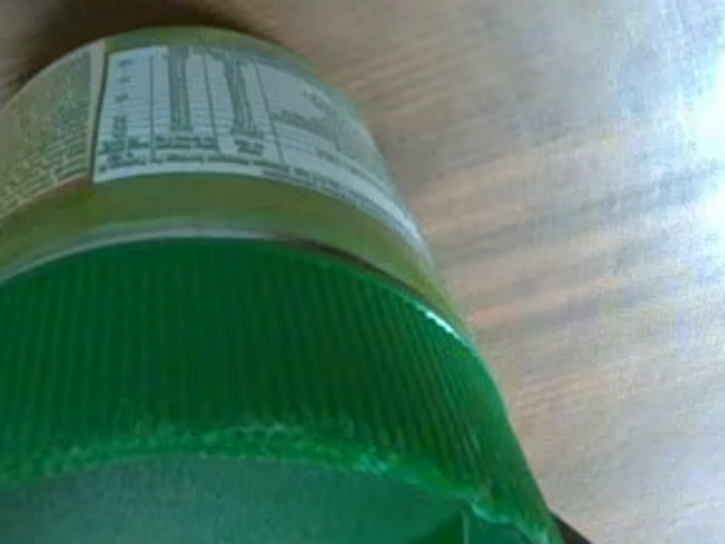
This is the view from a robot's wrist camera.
Estimate depth: the point at 257,344. [cm]

5.5 centimeters

How far is the point at 1,111 from me, looking through this camera in cm?

12.0 centimeters

Quick one: the point at 548,161 or the point at 377,369, which is farther out from the camera?

the point at 548,161

Where along the depth axis is the point at 36,465, counting from the camera in cm?

4.8 centimeters

If you measured from the camera, how much farther would the point at 420,101 be than the point at 362,447 in cm?

8.1 centimeters

distance from the point at 420,101 to the point at 36,465 in cm?

9.8 centimeters

